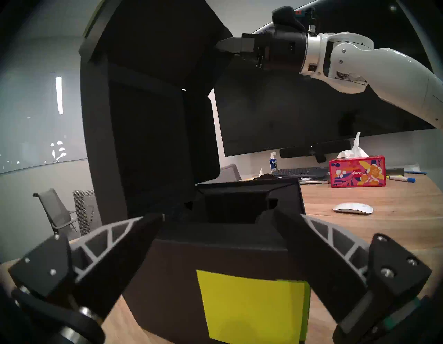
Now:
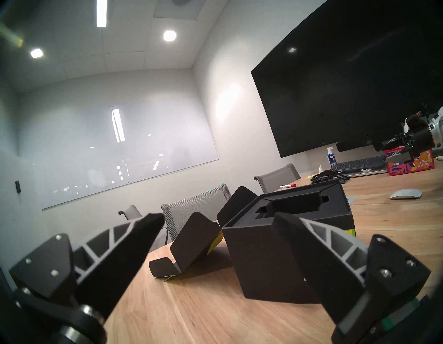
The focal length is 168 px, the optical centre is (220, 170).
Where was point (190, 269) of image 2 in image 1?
hidden
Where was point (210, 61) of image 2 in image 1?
hidden
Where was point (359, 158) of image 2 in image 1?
[300, 166]
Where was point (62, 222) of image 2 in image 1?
out of view
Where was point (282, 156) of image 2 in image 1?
[226, 155]
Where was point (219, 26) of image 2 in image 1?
hidden
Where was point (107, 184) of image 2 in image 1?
[35, 161]
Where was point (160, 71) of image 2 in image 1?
hidden
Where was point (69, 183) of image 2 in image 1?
[1, 155]
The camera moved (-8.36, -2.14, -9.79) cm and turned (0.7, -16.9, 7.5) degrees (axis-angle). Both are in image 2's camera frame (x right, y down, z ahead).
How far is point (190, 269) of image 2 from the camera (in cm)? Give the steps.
Same point in image 1: hidden, so can't triangulate
Depth by eye ~ 49.1 cm
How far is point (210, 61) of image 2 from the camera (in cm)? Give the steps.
Same point in image 1: hidden, so can't triangulate
Depth by eye ~ 243.8 cm
